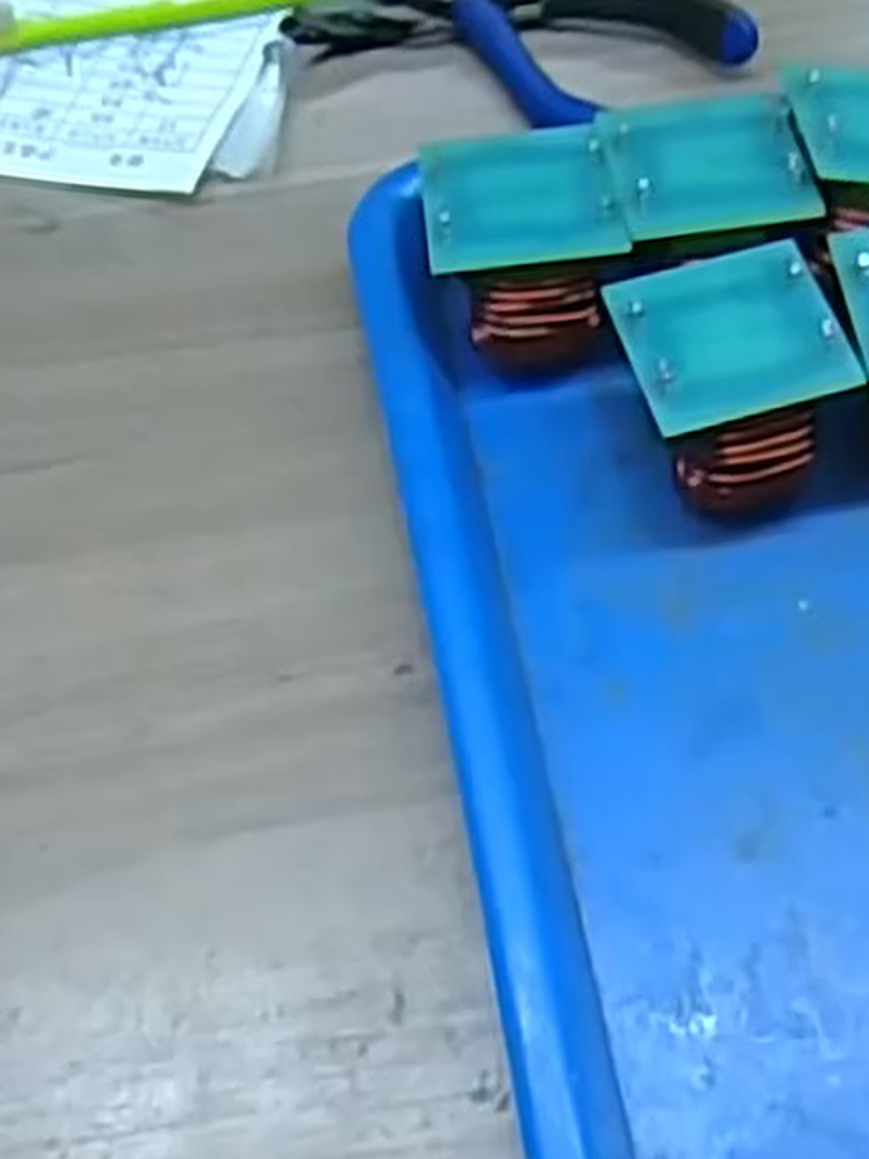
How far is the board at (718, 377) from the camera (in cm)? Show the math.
Opposite edges: (684, 263), (782, 504)
Real size ~ 6.1 cm
Size in the image = sqrt((782 - 684)**2 + (504 - 263)**2) = 260 px
Focal length ~ 1420 px
Distance from the camera = focal length * real size / size in the image = 1420 * 6.1 / 260 = 33.3 cm
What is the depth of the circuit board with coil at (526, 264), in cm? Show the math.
Opposite edges: (531, 131), (529, 372)
Real size ~ 6.1 cm
Size in the image = sqrt((531 - 529)**2 + (372 - 131)**2) = 241 px
Distance from the camera = focal length * real size / size in the image = 1420 * 6.1 / 241 = 35.9 cm
